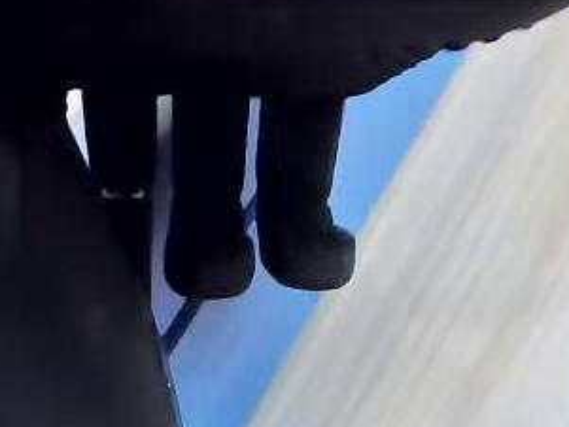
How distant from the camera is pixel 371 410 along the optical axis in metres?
0.148

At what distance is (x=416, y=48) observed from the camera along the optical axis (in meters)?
0.068

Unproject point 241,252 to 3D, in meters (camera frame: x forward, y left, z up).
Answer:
(0.116, 0.009, -0.008)

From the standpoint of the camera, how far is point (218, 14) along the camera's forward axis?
0.056 meters

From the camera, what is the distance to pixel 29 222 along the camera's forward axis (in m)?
0.051

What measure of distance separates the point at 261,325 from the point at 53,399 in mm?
117

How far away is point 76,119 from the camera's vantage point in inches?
4.39

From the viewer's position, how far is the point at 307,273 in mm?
124

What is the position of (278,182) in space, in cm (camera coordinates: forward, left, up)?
(11.9, 0.1, 0.7)

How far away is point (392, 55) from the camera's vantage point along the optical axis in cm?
6.9

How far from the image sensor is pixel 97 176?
0.371 feet

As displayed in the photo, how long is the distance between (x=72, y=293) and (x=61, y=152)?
15mm

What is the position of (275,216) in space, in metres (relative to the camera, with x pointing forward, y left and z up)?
(0.121, 0.002, -0.001)

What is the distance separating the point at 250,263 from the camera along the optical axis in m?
0.118
